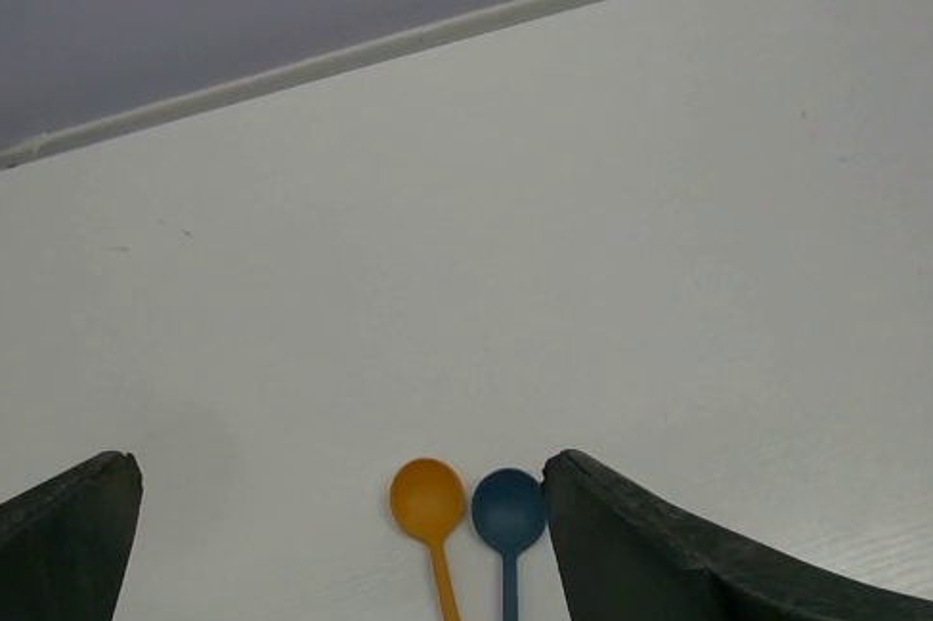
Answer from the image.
How far is it from the fingertips to the blue spoon at pixel <507, 505> in inches? 11.0
Measure the gap from the fingertips to the yellow-orange spoon at pixel <427, 490>. (in inches) 10.9
